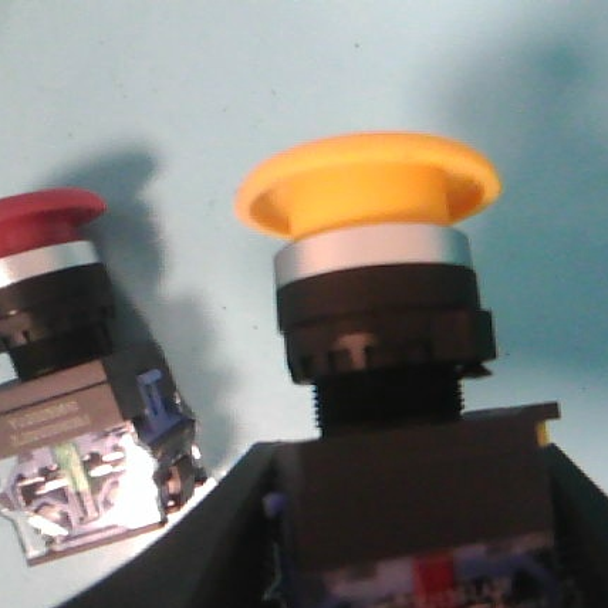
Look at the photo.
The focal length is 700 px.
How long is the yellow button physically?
approx. 0.040 m
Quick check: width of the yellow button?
approx. 0.013 m
